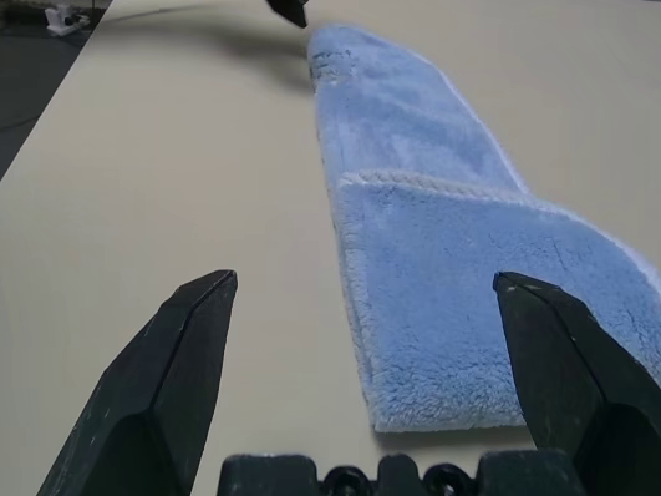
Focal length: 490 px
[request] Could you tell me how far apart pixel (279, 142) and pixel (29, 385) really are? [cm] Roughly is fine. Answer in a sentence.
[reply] Measured in 3D, the distance from pixel (279, 142) to pixel (29, 385) is 20 centimetres.
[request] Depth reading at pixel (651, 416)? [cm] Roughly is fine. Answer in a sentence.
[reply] Pixel (651, 416) is at a depth of 7 centimetres.
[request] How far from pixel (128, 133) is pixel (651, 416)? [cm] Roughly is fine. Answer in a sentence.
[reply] Pixel (128, 133) lies at a distance from pixel (651, 416) of about 30 centimetres.
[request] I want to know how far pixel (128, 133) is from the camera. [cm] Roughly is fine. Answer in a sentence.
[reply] The camera is separated from pixel (128, 133) by 30 centimetres.
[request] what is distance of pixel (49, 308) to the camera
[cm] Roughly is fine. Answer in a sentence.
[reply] The depth of pixel (49, 308) is 20 centimetres.
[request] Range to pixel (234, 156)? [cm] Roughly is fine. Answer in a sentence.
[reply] Measured from the camera, pixel (234, 156) is 30 centimetres away.
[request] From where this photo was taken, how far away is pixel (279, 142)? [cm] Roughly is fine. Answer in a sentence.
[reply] The camera depth at pixel (279, 142) is 32 centimetres.
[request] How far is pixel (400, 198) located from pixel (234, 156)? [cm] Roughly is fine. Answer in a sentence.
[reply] In the real scene, pixel (400, 198) and pixel (234, 156) are separated by 11 centimetres, point to point.
